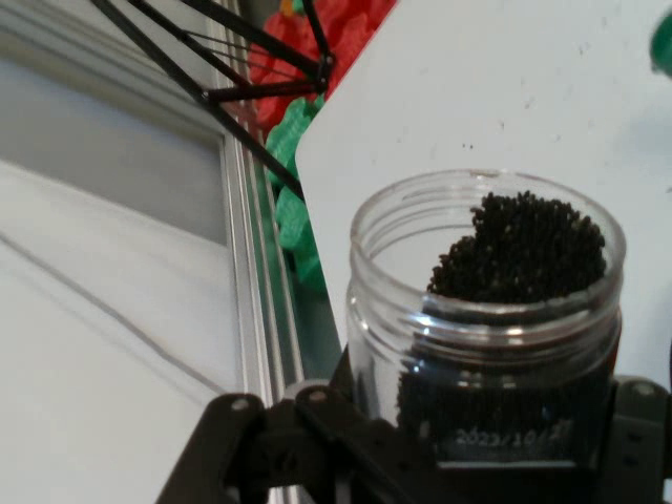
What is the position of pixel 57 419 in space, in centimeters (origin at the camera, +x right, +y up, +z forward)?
(-26.5, -15.9, 60.8)

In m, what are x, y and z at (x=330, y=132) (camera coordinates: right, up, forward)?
(-0.007, 0.141, 0.746)

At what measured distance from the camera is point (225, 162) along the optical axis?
1055 millimetres

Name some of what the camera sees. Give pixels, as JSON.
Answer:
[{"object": "jar", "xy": [485, 316]}]

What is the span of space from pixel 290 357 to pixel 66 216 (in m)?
0.330

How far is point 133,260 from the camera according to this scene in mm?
811

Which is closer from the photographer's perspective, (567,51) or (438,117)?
(567,51)

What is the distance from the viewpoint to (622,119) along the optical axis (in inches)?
16.30

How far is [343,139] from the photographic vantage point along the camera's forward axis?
0.711 metres

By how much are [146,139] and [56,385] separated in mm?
496

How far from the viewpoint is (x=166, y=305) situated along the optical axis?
2.602ft

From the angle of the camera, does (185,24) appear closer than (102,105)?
No

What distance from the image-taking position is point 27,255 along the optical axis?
2.337ft

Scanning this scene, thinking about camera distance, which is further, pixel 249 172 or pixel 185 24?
pixel 185 24

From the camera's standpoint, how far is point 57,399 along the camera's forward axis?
0.623 metres

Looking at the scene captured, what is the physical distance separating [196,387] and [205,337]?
0.079 meters

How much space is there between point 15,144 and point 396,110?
504 millimetres

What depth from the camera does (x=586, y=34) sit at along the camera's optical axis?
0.464 metres
